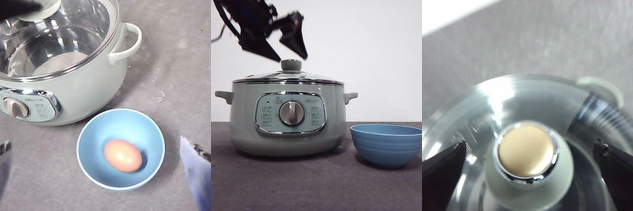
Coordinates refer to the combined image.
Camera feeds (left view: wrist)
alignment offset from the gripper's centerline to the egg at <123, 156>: Right by 3 centimeters / down by 14 centimeters.
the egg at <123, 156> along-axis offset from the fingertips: 21 centimeters.
